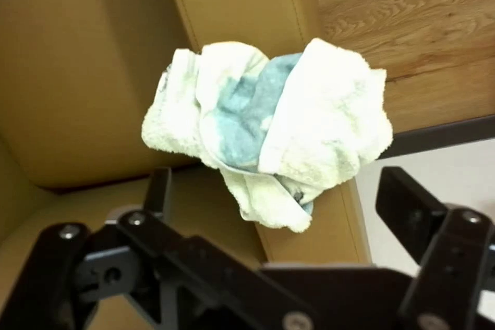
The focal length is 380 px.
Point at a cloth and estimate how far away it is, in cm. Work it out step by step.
Pixel: (279, 120)
Opposite edges: (190, 51), (354, 175)
Size in pixels = sqrt((354 - 190)^2 + (175 - 51)^2) = 206 px
Actual size: about 18.0 cm
Depth = focal length * actual size / size in pixels = 380 * 18.0 / 206 = 33.2 cm
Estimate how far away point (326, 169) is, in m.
0.32
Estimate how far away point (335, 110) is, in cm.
31.0
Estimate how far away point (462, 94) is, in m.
0.95
